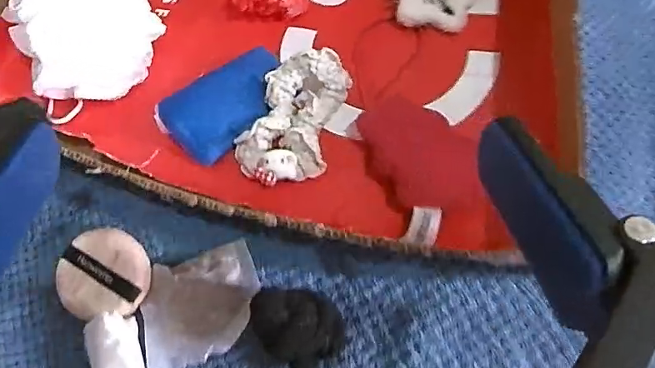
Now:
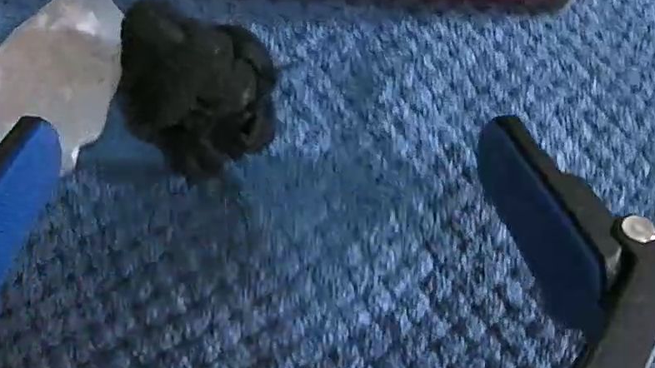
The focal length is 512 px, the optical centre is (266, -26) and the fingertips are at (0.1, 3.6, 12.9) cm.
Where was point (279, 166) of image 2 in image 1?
[344, 363]
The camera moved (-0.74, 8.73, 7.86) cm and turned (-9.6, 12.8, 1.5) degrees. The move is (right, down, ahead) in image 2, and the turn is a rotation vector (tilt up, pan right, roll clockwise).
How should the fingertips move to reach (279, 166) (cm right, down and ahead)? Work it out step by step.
Match in image 1: (344, 363)
Lens distortion: too large to triangulate
Depth by eye ~ 12.0 cm
Right of the camera ~ 0.3 cm
Down from the camera ~ 4.7 cm
From the fingertips = (right, down, depth) - fingertips = (0.3, 4.7, 12.0) - (0.1, 3.6, 12.9) = (0.2, 1.1, -0.9) cm
Would the fingertips close on that exact spot? yes
